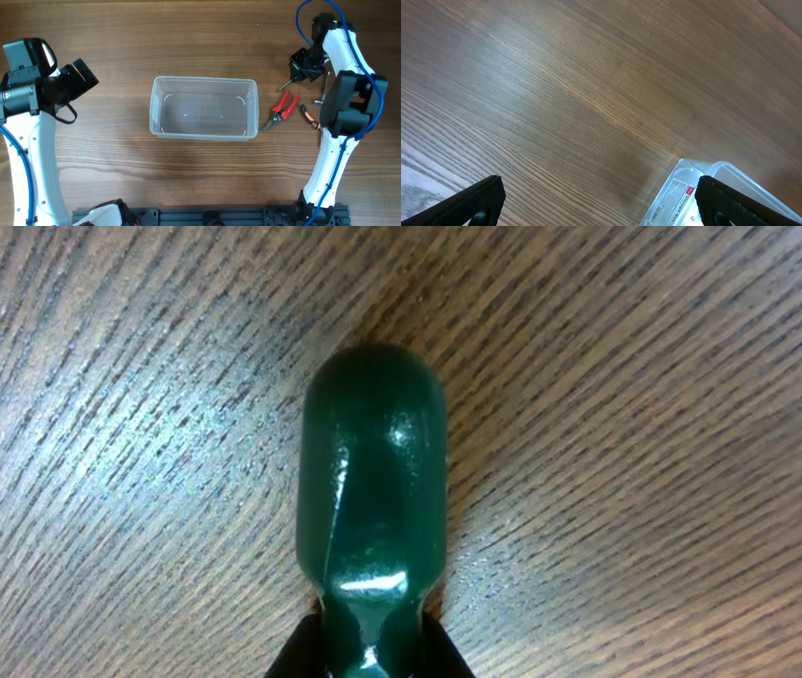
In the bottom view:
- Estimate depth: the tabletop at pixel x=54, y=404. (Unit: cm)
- 7 centimetres
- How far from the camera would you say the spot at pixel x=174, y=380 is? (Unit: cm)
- 7 centimetres
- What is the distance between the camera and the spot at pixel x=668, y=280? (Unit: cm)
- 6 centimetres
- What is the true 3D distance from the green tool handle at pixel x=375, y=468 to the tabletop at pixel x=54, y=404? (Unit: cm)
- 5 centimetres
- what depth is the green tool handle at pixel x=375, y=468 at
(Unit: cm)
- 6 centimetres
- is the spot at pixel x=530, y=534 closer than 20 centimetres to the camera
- Yep
